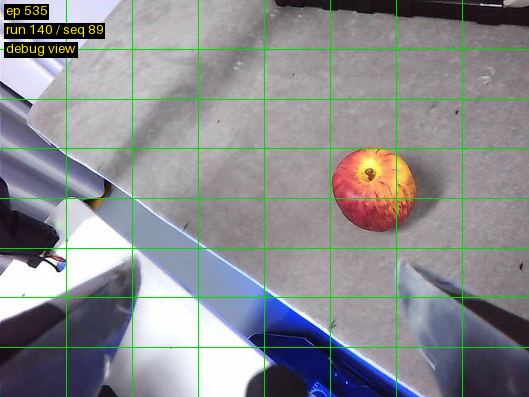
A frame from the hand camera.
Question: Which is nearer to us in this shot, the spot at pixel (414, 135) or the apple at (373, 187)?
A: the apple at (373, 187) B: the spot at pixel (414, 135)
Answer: A

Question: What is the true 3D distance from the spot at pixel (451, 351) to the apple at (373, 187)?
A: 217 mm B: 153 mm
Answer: A

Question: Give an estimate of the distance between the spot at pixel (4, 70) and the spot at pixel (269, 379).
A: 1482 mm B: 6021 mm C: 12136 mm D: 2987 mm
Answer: A

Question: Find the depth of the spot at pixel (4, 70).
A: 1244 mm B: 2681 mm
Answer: A

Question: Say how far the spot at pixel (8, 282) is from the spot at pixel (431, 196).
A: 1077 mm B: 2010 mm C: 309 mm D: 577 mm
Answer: D

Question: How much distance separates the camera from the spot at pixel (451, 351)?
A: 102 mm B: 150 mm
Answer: A

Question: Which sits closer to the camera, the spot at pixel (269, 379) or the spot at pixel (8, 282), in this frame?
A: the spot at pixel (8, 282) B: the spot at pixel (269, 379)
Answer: B

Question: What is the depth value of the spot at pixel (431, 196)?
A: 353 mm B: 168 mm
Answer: A

